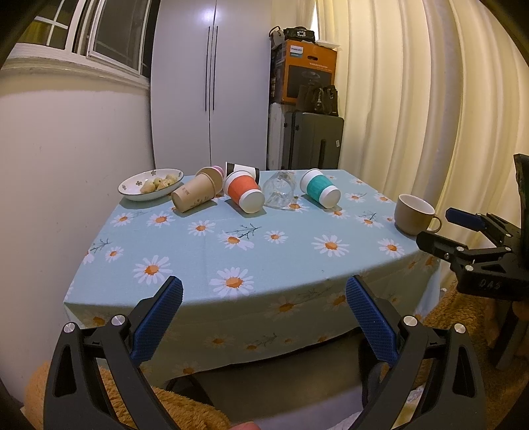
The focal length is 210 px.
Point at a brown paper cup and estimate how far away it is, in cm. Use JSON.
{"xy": [199, 190], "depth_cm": 43.3}
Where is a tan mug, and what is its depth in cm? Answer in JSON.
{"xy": [414, 214], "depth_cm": 35.5}
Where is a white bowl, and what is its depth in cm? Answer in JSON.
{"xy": [129, 189], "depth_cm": 51.4}
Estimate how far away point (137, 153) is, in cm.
119.7
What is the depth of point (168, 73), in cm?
119.6
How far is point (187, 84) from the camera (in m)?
1.29
